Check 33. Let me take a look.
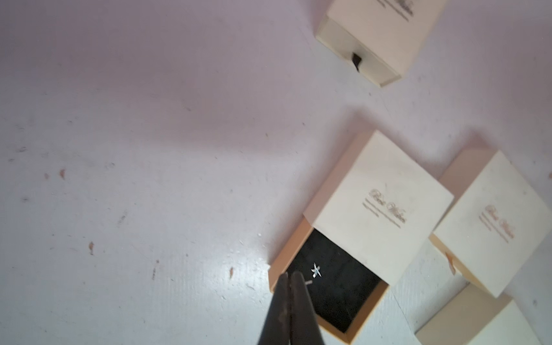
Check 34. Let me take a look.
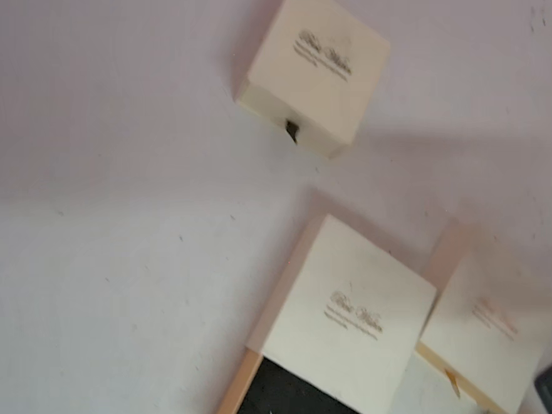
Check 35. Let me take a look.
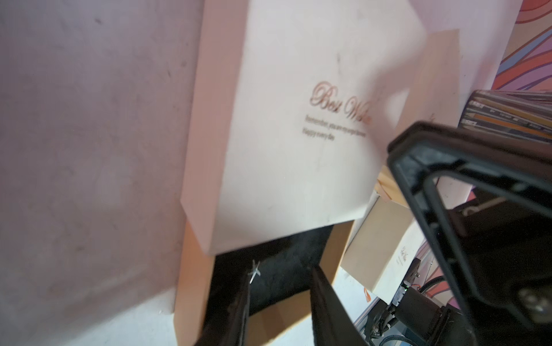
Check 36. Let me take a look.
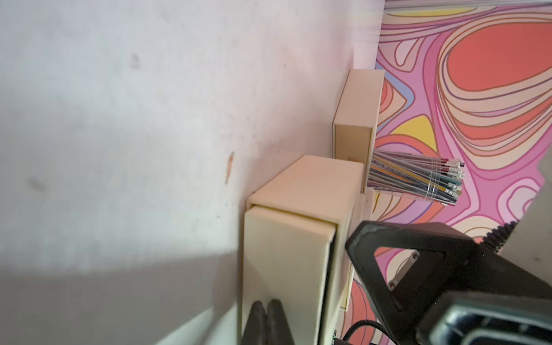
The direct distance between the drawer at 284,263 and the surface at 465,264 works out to 119 mm.
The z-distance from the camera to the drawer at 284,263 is 93 mm.
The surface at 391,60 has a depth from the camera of 753 mm.
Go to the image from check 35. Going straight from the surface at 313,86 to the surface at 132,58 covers 57 mm.
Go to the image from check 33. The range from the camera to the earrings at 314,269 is 195 mm.
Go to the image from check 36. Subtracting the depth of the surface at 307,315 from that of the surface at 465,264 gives 59 mm.
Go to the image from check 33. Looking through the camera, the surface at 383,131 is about 208 mm away.
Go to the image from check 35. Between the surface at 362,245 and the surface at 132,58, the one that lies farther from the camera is the surface at 362,245.
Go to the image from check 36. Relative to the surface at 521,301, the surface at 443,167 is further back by 406 mm.
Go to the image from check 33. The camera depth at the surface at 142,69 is 188 mm.
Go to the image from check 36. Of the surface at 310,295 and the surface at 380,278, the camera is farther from the surface at 380,278.
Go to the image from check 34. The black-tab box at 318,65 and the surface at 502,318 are 204 mm apart.
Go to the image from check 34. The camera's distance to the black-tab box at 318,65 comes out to 279 mm.
